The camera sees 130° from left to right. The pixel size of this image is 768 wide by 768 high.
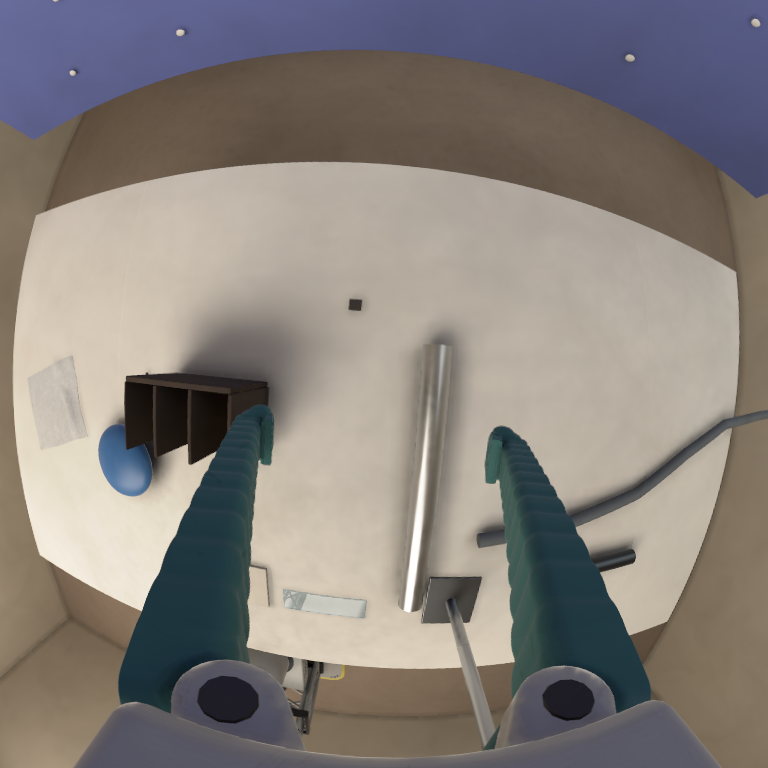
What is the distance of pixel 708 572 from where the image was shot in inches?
46.50

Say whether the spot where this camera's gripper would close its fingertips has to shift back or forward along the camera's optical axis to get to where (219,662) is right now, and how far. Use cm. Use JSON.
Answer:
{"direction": "back", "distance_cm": 26.1}

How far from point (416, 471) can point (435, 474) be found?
0.095ft

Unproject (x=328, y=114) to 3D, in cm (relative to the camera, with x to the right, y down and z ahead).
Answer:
(-24.9, -120.8, 117.0)

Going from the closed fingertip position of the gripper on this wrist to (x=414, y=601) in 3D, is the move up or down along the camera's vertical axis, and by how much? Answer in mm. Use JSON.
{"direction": "down", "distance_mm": 324}

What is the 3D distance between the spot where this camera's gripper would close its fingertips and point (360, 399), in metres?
0.230

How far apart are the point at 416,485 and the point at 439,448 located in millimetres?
67

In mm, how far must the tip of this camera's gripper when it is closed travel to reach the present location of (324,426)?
246

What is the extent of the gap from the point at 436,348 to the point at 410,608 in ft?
1.461

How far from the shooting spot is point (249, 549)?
0.370 ft

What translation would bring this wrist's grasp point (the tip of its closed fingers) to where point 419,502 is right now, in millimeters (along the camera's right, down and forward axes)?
(57, 128, 194)

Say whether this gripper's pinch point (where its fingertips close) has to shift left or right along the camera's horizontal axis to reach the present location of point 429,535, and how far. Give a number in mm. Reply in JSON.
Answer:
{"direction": "right", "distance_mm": 75}

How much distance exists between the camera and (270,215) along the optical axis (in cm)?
50.5

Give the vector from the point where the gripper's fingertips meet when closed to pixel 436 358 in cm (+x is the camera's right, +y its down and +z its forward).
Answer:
(7.7, -8.8, 17.9)

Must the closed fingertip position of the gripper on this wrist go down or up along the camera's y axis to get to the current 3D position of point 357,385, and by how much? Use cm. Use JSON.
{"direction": "up", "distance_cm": 5.0}

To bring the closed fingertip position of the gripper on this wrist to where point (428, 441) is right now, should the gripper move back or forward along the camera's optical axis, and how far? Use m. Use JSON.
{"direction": "forward", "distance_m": 0.186}

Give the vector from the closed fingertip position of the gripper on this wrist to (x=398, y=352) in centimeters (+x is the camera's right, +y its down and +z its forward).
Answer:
(2.5, -10.1, 22.1)

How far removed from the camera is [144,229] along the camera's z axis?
0.503m

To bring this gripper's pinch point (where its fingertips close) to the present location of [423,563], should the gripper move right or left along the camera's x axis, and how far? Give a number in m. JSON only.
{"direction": "right", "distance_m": 0.067}

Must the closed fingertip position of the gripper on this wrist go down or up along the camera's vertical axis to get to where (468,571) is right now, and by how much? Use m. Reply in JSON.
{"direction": "down", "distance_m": 0.292}
